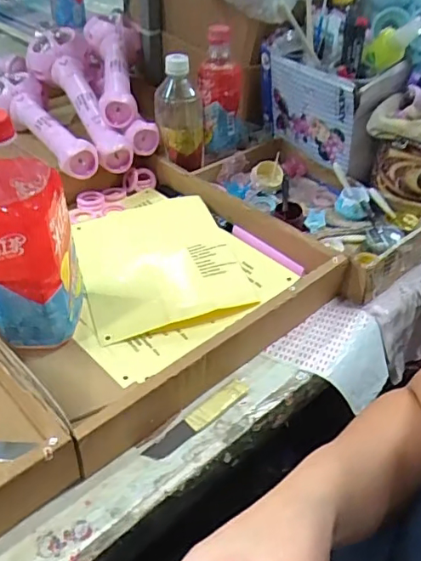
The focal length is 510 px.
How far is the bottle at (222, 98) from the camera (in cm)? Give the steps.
Edge pixels: (215, 24), (224, 155)
True size ~ 19.4 cm
Size in the image = sqrt((224 - 215)**2 + (155 - 24)**2) = 131 px
Distance from the camera = focal length * true size / size in the image = 510 * 19.4 / 131 = 75.5 cm
